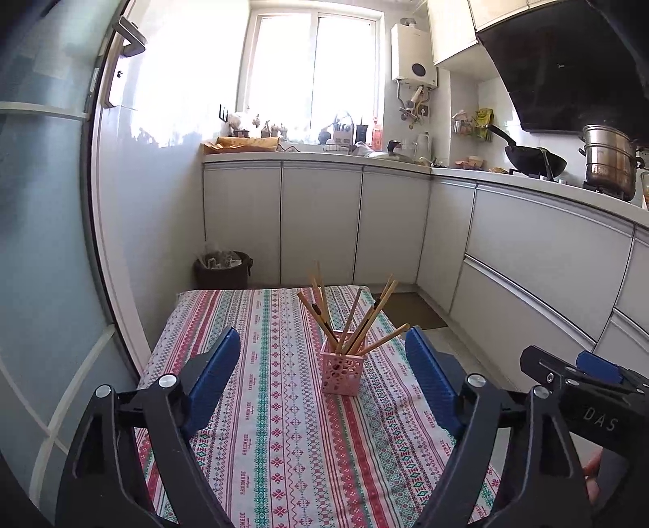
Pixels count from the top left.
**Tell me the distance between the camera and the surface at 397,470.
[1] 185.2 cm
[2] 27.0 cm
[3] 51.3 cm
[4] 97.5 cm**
2

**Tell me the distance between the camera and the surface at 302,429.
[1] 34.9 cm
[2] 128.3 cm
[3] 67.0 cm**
1

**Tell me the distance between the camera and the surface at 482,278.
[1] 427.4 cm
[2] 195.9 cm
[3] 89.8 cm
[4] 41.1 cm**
3

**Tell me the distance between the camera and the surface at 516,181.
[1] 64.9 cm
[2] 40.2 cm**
1

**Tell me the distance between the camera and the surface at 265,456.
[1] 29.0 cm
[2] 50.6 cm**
1

